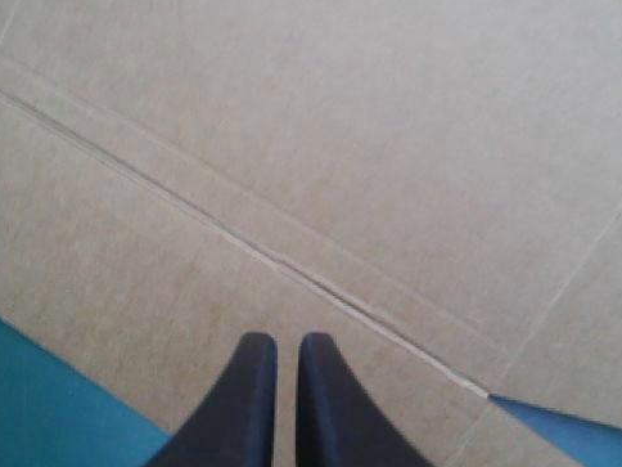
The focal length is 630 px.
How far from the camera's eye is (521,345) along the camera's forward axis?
299 mm

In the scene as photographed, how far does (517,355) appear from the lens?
0.30 m

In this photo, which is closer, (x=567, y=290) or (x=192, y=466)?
(x=192, y=466)

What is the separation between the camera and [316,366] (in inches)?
4.09

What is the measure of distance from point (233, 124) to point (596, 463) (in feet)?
0.75

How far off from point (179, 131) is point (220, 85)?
31 mm

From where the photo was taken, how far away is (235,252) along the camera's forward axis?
0.31 meters

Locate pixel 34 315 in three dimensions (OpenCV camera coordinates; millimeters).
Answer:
(-135, 40, 308)

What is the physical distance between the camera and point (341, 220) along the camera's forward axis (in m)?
0.31

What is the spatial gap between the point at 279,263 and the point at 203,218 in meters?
0.04

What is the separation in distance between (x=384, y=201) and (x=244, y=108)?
0.274 feet

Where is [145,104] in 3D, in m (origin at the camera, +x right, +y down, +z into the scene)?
(-0.083, -0.065, 0.316)

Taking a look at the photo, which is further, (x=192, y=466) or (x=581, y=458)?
(x=581, y=458)

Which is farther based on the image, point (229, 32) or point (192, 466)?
point (229, 32)

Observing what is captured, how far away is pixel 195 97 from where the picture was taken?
0.32 metres

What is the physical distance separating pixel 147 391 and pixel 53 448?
0.167 ft

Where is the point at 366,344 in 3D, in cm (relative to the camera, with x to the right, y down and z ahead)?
(2.6, 5.2, 30.4)

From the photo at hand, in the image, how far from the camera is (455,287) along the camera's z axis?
0.998ft

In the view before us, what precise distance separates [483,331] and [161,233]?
161 millimetres

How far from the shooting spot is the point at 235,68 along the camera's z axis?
0.32 metres

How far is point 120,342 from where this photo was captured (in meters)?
0.30
